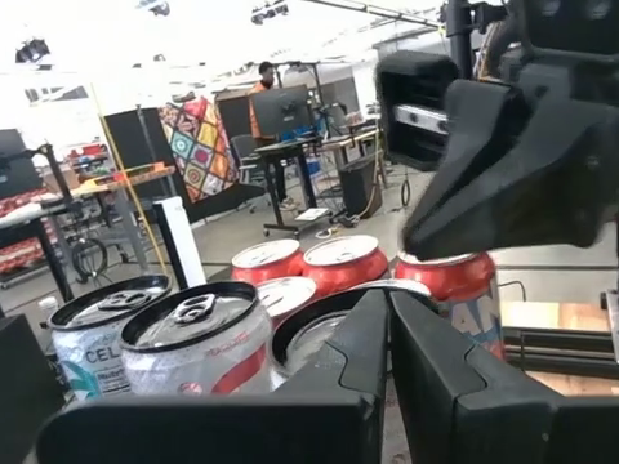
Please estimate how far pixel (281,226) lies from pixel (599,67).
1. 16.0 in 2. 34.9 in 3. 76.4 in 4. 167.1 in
4
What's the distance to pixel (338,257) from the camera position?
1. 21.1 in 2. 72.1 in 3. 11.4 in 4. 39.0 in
3
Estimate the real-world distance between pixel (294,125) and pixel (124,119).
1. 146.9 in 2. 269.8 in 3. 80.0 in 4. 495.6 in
3
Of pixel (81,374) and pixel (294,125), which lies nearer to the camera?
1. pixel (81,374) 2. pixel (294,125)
1
